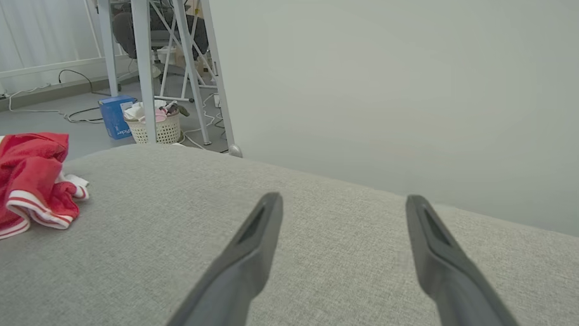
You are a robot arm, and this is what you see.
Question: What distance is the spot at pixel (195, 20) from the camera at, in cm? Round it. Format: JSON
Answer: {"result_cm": 239}

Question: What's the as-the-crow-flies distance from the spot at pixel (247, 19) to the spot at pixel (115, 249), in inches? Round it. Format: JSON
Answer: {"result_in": 21}

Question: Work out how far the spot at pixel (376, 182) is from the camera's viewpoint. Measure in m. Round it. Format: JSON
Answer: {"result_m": 0.61}

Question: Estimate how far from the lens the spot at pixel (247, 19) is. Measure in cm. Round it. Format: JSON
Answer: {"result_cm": 67}

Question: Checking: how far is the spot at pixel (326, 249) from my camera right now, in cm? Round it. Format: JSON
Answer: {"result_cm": 27}

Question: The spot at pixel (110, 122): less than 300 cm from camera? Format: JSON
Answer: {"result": true}

